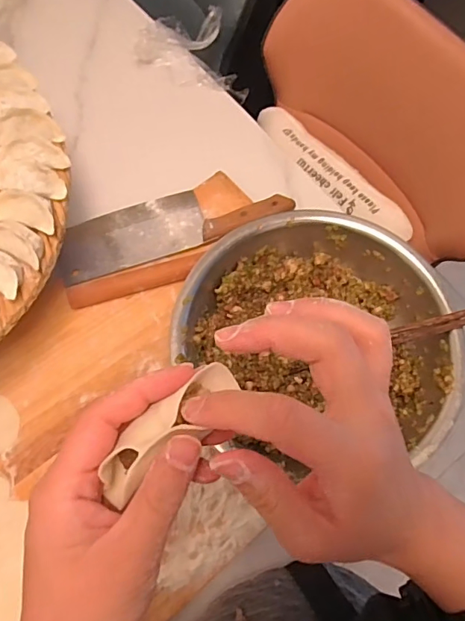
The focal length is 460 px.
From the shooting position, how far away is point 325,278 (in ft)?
1.801

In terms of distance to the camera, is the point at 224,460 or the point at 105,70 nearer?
the point at 224,460

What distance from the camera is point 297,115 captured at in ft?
2.535

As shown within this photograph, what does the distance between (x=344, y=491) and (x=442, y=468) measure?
3.880 feet

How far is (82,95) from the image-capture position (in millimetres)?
697

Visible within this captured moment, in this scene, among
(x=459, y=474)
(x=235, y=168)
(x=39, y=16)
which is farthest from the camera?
(x=459, y=474)

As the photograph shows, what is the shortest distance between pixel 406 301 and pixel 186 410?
0.398 m

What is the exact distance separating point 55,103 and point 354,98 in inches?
17.64

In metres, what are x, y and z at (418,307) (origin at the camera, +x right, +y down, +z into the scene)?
(0.207, -0.003, 0.515)

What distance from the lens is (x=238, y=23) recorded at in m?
0.732

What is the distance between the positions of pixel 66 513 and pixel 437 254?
63.0 centimetres

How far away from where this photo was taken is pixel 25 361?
538mm

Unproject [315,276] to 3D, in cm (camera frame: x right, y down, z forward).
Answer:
(9.8, -4.0, 54.8)

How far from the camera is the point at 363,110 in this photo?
72.0cm

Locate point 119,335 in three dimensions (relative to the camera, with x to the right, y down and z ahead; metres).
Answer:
(-0.134, 0.029, 0.551)

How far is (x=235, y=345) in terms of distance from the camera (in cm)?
19.3

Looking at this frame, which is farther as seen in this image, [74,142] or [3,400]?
[74,142]

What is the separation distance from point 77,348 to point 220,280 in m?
0.187

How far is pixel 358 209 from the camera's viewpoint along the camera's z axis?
725mm

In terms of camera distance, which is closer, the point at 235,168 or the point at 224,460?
the point at 224,460

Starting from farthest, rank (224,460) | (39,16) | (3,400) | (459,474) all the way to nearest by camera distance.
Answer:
(459,474)
(39,16)
(3,400)
(224,460)

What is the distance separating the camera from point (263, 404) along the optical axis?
0.592ft

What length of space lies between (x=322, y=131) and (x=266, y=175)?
186 millimetres
